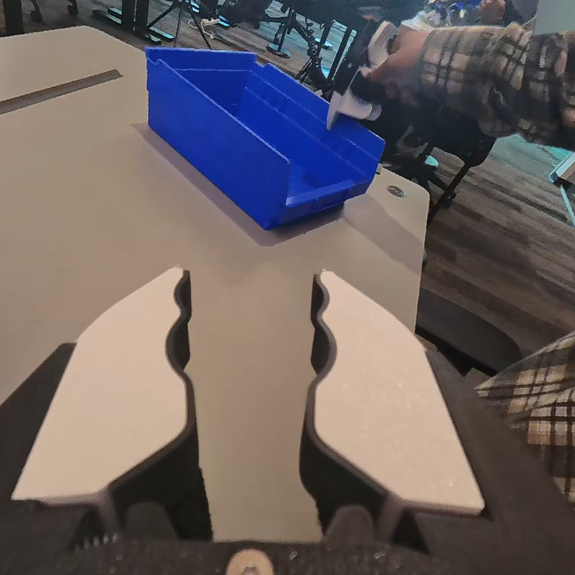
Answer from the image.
From the lens, pixel (160, 476) is about 6.5 centimeters away.
Pixel (382, 186) lies at roughly 72.9 centimeters from the camera.
In the real scene, pixel (485, 225) and pixel (183, 92) are separated by 261.6 centimeters, point to point.
Looking through the camera, pixel (183, 92) is about 49.6 centimeters away.
